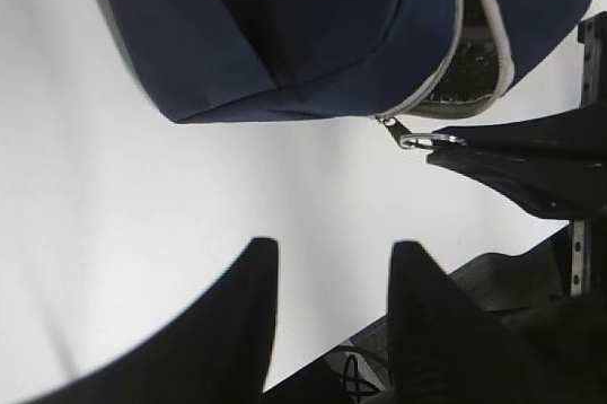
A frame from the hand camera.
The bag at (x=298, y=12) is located 12 cm from the end effector's fingertips.
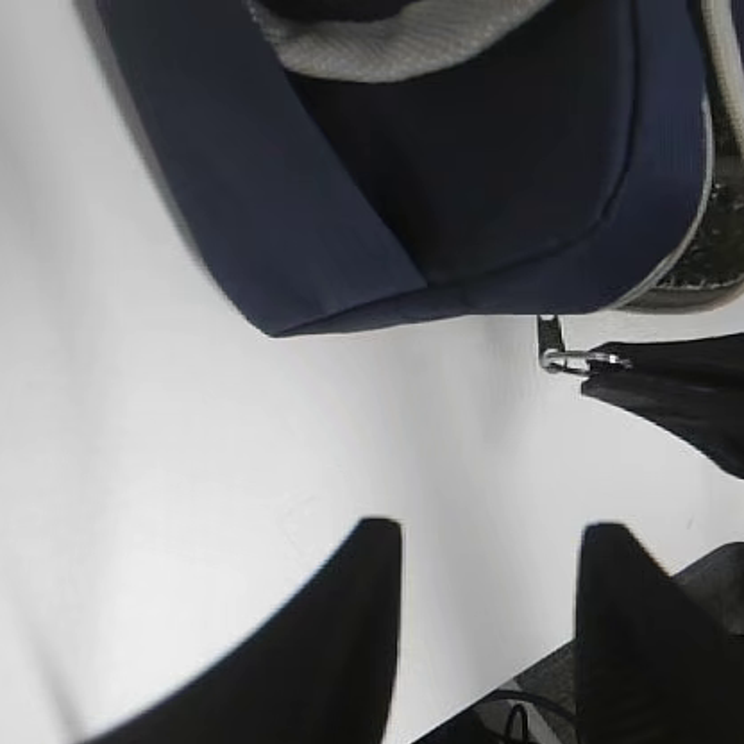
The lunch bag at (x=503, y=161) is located 11 cm from the end effector's fingertips.
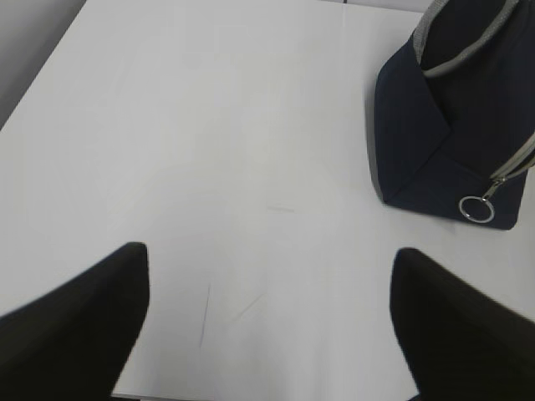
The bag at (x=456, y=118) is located 27 cm from the end effector's fingertips.
